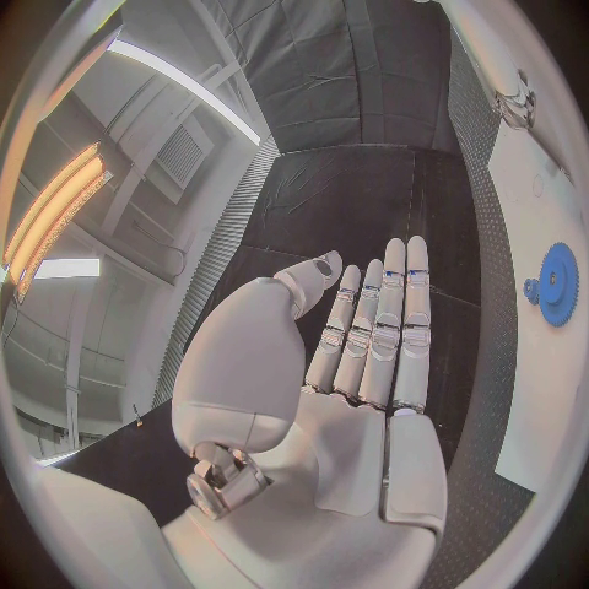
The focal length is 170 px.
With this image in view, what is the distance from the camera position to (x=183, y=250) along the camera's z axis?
1.536 m

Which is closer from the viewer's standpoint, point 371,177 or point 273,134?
point 371,177

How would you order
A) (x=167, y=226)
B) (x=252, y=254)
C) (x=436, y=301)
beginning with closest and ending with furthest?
(x=436, y=301), (x=252, y=254), (x=167, y=226)

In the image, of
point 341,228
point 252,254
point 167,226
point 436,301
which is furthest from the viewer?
point 167,226

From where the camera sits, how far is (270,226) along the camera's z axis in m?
1.087

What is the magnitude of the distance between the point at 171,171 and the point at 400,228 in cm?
219.3

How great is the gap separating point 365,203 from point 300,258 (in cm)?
43.6

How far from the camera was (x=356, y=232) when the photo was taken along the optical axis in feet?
2.570

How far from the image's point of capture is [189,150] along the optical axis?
1433 millimetres

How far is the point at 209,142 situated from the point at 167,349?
2.007 m

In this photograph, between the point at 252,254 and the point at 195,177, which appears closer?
the point at 252,254

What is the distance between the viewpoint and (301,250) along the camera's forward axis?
0.903 meters

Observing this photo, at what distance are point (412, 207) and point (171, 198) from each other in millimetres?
2242

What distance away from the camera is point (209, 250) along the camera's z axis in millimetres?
1513

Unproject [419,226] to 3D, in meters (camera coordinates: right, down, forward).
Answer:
(0.581, -0.266, 0.643)

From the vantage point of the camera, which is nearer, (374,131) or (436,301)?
(436,301)

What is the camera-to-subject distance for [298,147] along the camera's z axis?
1235 millimetres

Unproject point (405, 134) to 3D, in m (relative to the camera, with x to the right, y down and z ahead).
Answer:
(0.709, -0.848, 0.756)

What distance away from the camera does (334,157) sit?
3.390 feet

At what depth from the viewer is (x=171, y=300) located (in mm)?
1446

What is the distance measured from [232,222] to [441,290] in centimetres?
160.7

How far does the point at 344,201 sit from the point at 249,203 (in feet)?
3.031

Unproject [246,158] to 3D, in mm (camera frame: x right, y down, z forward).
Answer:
(-681, -1459, 1874)
